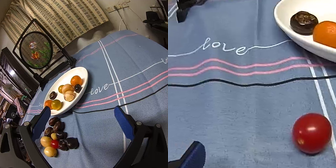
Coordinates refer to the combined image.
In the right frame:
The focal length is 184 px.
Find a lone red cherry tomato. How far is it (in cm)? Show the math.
Position in the image: (312, 133)
Edges: (312, 113), (312, 155)
Size in the image = 155 - 113 = 42 px
Actual size ~ 3.1 cm
Distance = focal length * actual size / size in the image = 184 * 3.1 / 42 = 13.6 cm
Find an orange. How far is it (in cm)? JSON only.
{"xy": [331, 35], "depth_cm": 18.3}
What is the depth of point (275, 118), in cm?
16.2
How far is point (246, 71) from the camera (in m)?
0.207
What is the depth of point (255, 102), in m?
0.174
